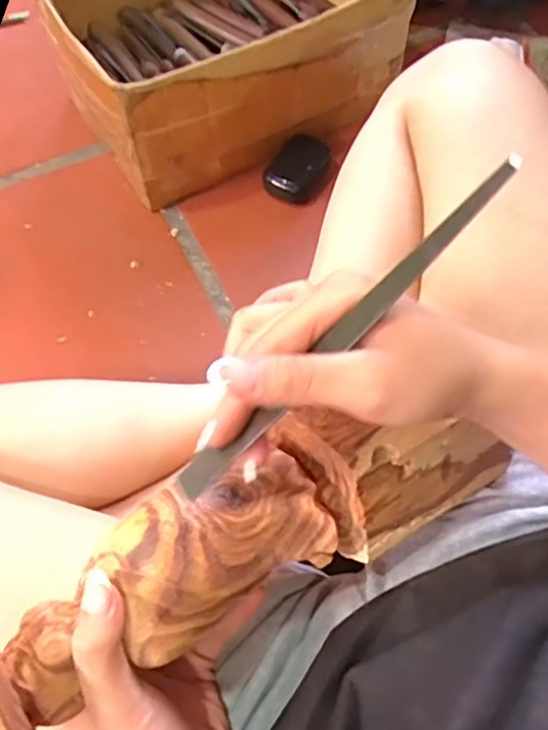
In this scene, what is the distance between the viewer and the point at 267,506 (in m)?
0.30

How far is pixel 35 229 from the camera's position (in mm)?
665

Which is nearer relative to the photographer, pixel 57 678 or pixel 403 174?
pixel 57 678

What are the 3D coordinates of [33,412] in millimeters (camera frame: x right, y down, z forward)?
(-167, 33, 448)

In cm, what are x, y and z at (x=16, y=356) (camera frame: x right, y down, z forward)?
(-23.9, -0.8, 59.9)

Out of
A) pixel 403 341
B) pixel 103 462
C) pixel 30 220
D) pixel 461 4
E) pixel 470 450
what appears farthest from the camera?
pixel 461 4

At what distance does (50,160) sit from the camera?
28.13 inches

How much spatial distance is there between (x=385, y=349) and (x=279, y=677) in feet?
0.66

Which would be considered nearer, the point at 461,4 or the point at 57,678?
the point at 57,678

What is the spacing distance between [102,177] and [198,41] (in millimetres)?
182

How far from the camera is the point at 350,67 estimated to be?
0.65 meters

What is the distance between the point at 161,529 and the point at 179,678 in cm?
9.9

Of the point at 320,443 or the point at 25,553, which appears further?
the point at 25,553

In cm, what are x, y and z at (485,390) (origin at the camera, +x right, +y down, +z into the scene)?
(8.9, 1.1, 26.5)

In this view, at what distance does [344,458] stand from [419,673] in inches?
3.86

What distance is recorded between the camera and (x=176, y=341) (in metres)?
0.59

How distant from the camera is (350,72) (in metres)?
0.65

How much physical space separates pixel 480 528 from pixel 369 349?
0.519 ft

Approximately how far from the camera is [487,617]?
269 millimetres

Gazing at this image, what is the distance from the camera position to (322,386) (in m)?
0.24

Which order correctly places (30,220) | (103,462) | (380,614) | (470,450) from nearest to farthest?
1. (380,614)
2. (470,450)
3. (103,462)
4. (30,220)

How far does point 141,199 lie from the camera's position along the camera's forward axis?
0.68m

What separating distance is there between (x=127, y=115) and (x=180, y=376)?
0.23 meters
